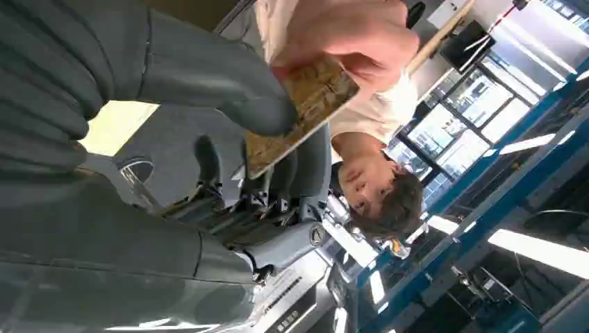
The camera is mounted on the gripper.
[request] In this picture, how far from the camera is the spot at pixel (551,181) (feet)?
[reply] approximately 11.0 feet
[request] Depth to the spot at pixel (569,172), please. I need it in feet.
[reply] approximately 10.8 feet
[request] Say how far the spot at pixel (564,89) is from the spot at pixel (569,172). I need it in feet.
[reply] approximately 5.5 feet
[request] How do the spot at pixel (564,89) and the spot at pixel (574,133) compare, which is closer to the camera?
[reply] the spot at pixel (574,133)
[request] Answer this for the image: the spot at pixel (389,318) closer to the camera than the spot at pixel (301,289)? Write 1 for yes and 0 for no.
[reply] 1
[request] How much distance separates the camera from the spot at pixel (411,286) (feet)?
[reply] approximately 11.0 feet
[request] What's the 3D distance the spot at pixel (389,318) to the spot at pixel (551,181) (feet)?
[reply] approximately 7.9 feet
